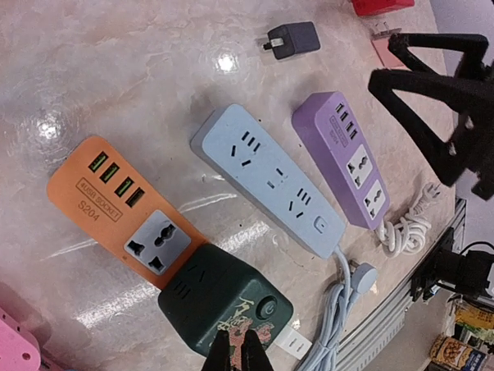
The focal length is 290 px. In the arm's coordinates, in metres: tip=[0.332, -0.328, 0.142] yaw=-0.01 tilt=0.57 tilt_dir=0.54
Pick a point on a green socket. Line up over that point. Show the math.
Green socket: at (219, 300)
Going straight down, the gripper lands at: (158, 253)
Error right in the picture: about 0.017 m
Error up in the picture: about -0.012 m
Picture right, in the arm's axes = (cos(yaw), sin(yaw)) = (cos(-0.01), sin(-0.01)) = (1.000, -0.010)
Picture up, in the arm's axes = (-sin(yaw), cos(yaw)) = (0.010, 1.000)
Move = error right * picture right + error up * picture up = 0.017 * (1.000, -0.010) + (-0.012) * (0.010, 1.000) = (0.017, -0.012) m
Target = tip + move = (0.332, -0.328) + (0.017, -0.012) = (0.349, -0.340) m
Length of the move = sqrt(0.017^2 + (-0.012)^2) = 0.021 m
Lined up already (within 0.02 m)? 0.021 >= 0.02, so no
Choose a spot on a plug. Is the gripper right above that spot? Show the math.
Plug: at (291, 37)
Going straight down, the gripper lands at: (158, 253)
Error right in the picture: about 0.111 m
Error up in the picture: about 0.158 m
Picture right, in the arm's axes = (cos(yaw), sin(yaw)) = (cos(-0.01), sin(-0.01)) = (1.000, -0.010)
Picture up, in the arm's axes = (-sin(yaw), cos(yaw)) = (0.010, 1.000)
Move = error right * picture right + error up * picture up = 0.111 * (1.000, -0.010) + 0.158 * (0.010, 1.000) = (0.113, 0.157) m
Target = tip + move = (0.332, -0.328) + (0.113, 0.157) = (0.445, -0.171) m
Length of the move = sqrt(0.113^2 + 0.157^2) = 0.193 m
Lined up (within 0.02 m)? 0.193 >= 0.02, so no
